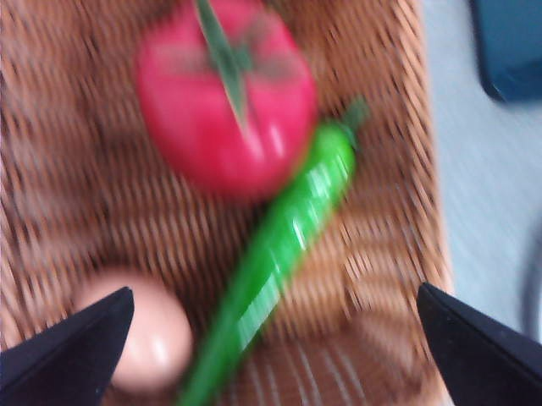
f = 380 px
The tomato located at (226, 94) sits 5.7 inches from the camera.
Going straight from point (291, 158) to the tomato located at (226, 94) covers 1.5 inches.
distance from point (168, 119) to point (508, 135) is roughly 8.5 inches
The picture puts point (168, 119) at a depth of 5.8 inches.
Point (508, 135) sits 9.8 inches from the camera.
Going straight from point (463, 353) to point (176, 255) covers 6.2 inches.
The picture puts point (463, 353) at a depth of 3.8 inches.
Point (291, 158) is at a depth of 6.3 inches.
